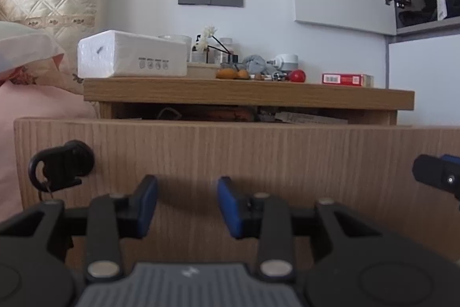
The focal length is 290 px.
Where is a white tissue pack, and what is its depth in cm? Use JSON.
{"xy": [111, 53], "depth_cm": 33.3}
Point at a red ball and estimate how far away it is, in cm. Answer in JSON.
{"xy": [298, 72], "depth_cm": 52.6}
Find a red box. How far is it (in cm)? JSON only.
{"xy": [356, 78], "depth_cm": 43.0}
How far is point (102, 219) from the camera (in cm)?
8.4
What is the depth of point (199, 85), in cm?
29.5
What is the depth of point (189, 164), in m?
0.159
